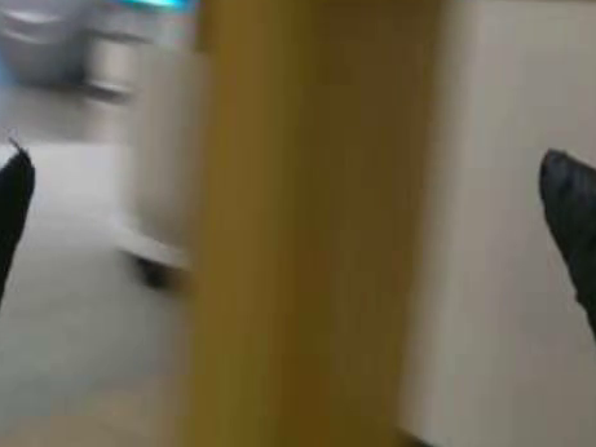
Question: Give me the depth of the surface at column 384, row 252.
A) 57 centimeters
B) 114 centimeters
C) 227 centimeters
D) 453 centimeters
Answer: A

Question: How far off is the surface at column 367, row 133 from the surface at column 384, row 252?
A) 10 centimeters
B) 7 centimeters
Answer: A

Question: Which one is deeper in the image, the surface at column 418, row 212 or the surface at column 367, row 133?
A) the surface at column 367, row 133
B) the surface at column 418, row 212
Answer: B

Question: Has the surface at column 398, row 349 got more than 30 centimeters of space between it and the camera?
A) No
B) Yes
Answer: B

